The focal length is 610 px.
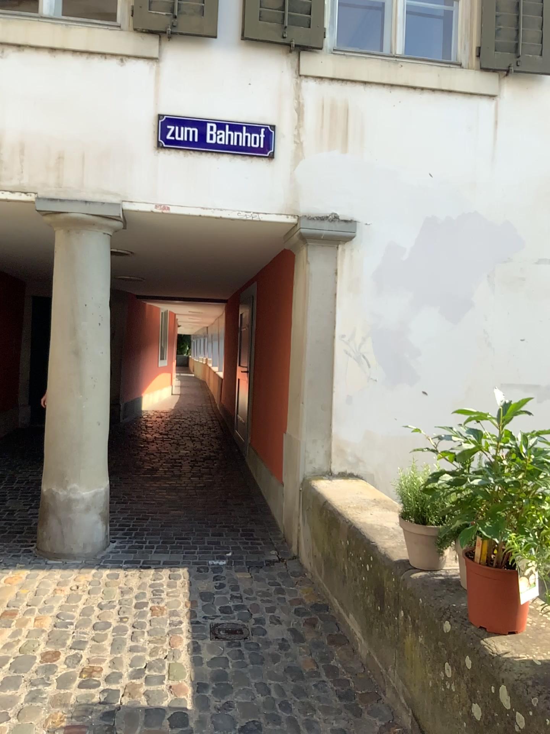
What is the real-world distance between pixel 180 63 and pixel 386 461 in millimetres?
2923

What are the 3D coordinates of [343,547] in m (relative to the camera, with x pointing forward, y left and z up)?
(3.14, -0.35, -0.94)

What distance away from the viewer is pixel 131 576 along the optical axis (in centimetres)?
362

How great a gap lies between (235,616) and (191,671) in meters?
0.56

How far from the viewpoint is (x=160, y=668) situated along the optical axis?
265 cm

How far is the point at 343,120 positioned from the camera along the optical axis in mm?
4086

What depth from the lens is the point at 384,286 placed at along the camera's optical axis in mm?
4168

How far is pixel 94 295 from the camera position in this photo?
3.88 metres

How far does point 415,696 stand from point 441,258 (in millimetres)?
2858

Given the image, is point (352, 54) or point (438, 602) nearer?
point (438, 602)

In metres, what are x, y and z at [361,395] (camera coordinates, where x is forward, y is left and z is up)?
(4.15, -0.57, -0.21)

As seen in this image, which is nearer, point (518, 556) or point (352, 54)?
point (518, 556)

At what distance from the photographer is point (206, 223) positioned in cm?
419

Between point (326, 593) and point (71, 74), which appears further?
point (71, 74)

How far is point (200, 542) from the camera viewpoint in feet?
14.0

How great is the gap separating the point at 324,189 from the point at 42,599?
2.99 meters

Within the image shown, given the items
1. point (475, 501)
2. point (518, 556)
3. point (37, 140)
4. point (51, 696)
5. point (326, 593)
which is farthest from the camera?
point (37, 140)

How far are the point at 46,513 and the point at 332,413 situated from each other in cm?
196

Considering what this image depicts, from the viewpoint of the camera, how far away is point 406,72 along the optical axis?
4.13 metres

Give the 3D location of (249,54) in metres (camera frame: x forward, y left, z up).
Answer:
(3.99, 0.18, 2.02)

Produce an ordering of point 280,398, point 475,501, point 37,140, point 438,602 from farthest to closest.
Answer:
point 280,398, point 37,140, point 438,602, point 475,501

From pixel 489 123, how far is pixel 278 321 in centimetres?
211

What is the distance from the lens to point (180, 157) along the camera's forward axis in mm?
3914
